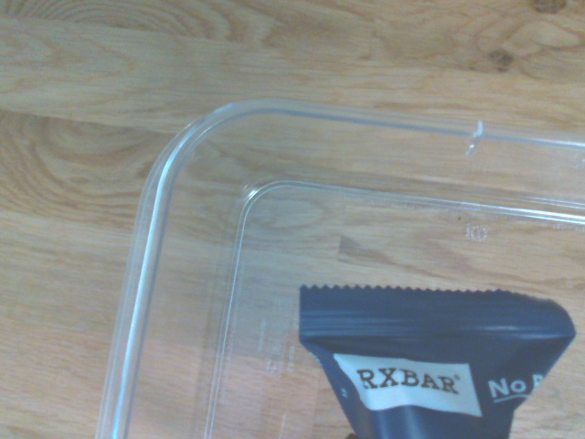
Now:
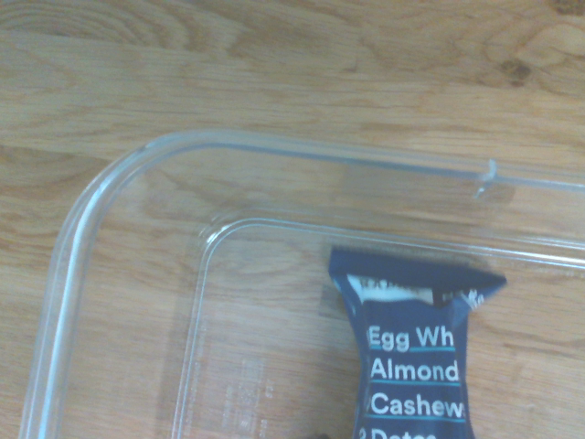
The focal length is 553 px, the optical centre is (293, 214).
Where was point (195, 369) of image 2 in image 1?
[235, 305]
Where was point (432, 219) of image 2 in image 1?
[432, 181]
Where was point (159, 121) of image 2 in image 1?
[204, 100]
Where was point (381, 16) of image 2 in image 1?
[390, 13]
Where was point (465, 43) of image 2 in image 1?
[460, 36]
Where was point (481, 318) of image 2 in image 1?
[471, 262]
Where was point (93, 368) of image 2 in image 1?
[150, 304]
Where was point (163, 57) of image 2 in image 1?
[207, 46]
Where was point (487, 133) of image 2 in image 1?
[478, 110]
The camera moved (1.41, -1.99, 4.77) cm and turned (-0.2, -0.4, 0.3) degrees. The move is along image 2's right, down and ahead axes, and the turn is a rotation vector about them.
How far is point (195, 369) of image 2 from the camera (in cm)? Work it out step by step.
Match in image 1: (235, 305)
Lens distortion: small
Corrected for the turn = (235, 305) rotated by (0.2, 0.4, -0.3) degrees = (239, 303)
Disparity in y = 303 − 369 = -66 px
Pixels from centre = 303 − 214 = 89 px
Depth = (focal length × move down − pixels from centre × move ahead) / disparity = (553 × (-1.99) − 89 × 4.77) / (-66) = (-1100.47 − 424.53) / (-66) = -1525 / (-66) = 23.1 cm
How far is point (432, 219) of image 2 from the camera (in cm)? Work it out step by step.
Match in image 1: (432, 181)
Lens distortion: small
Corrected for the turn = (432, 181) rotated by (0.2, 0.4, -0.3) degrees = (436, 178)
Disparity in y = 178 − 219 = -41 px
Pixels from centre = 178 − 214 = -36 px
Depth = (focal length × move down − pixels from centre × move ahead) / disparity = (553 × (-1.99) − (-36) × 4.77) / (-41) = (-1100.47 − (-171.72)) / (-41) = -928.75 / (-41) = 22.7 cm
